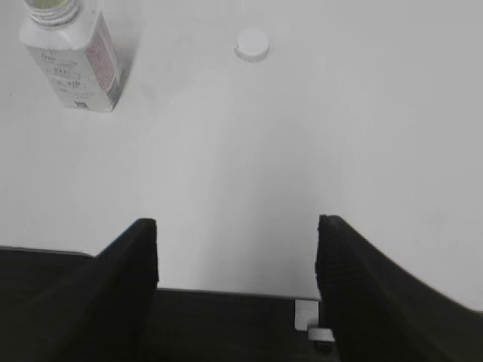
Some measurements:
[request] With respect to the gripper, is the bottle located on the left or on the right?
[reply] left
[request] How far does the hand need to go straight ahead to be even with the bottle?
[reply] 0.215m
